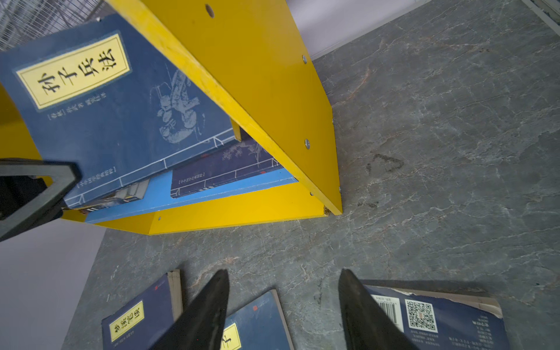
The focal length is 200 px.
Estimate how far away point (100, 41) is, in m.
0.166
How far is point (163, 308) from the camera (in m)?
0.357
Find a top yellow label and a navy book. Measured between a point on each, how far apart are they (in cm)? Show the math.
Top yellow label: at (57, 79), depth ≈ 16.9 cm
Navy book: at (115, 113), depth ≈ 17.1 cm
Gap in the image plane ≈ 5.6 cm
Depth gap = 17.1 - 16.9 = 0.2 cm
Total distance = √(gap in the image plane² + depth gap²) = √(5.6² + 0.2²) = 5.6 cm
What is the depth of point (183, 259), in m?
0.430
